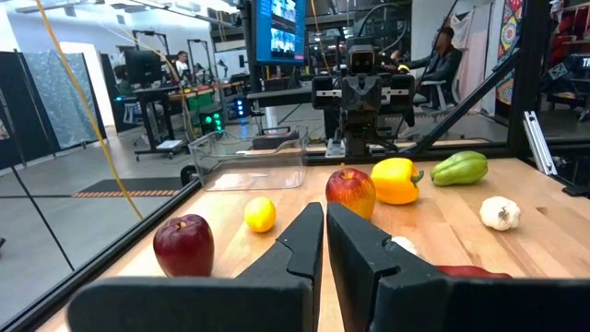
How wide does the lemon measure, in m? about 0.048 m
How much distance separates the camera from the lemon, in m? about 0.466 m
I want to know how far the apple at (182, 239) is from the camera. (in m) about 0.343 m
